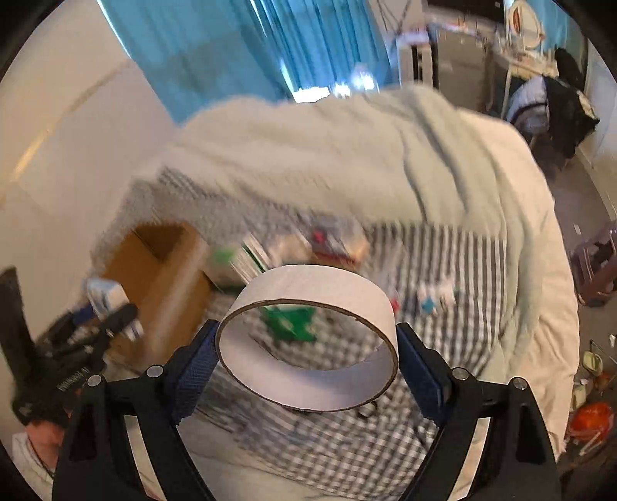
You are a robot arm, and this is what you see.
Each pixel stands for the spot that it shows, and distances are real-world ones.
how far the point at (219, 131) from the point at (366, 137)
527 mm
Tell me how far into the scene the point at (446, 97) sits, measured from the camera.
1434 mm
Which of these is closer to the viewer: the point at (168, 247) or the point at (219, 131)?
The point at (168, 247)
